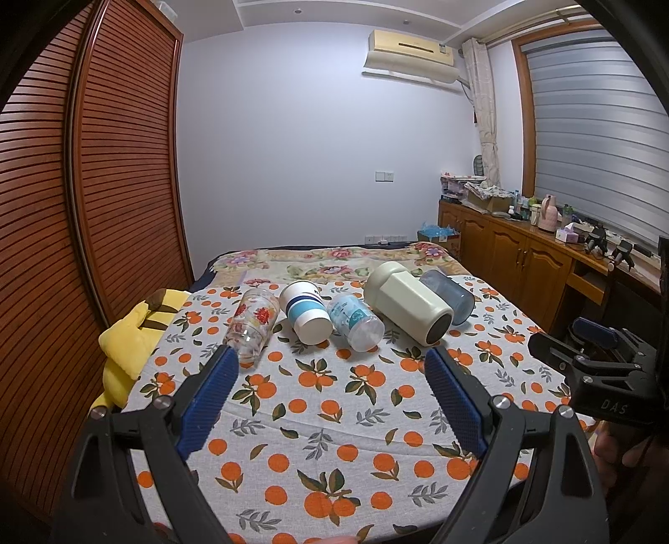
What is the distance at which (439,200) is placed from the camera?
2319 mm

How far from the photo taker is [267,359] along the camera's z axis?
0.34 metres

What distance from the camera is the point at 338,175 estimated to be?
6.951 feet

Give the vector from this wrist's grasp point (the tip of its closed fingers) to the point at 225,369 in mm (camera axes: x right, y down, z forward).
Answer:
(-46, 5, -31)

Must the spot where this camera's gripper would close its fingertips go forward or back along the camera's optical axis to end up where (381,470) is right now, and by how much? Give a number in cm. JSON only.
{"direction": "forward", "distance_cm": 5.8}

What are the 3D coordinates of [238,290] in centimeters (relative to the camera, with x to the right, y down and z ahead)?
(-19.9, 2.6, 51.5)

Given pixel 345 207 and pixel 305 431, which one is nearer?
pixel 305 431

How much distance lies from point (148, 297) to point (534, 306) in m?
1.89

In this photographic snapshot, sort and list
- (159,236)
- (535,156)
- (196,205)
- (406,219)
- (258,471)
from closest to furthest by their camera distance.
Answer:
(258,471)
(159,236)
(535,156)
(196,205)
(406,219)

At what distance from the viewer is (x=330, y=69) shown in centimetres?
169.1

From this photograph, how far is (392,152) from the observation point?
82.07 inches

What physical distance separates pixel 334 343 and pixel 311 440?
0.16m

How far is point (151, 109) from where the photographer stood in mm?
733

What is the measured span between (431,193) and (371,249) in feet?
3.94

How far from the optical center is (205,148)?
1834 millimetres

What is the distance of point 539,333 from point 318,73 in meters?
2.40

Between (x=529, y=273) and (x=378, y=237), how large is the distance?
1439 millimetres

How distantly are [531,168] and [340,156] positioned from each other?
165.3 cm

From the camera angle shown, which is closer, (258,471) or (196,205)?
(258,471)

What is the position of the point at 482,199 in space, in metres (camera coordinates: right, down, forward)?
(1.117, -0.585, 1.615)

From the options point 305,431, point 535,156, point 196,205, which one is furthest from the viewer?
point 196,205

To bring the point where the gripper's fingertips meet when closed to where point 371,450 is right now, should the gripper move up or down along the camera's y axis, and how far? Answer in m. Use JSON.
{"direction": "down", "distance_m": 0.135}

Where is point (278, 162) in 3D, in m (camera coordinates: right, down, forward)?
(-0.459, -0.977, 2.000)

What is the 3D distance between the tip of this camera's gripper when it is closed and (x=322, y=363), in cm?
21.7

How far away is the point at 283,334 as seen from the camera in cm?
38.7

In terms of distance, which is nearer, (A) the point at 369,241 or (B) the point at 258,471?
(B) the point at 258,471

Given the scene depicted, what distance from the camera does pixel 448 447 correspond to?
203mm
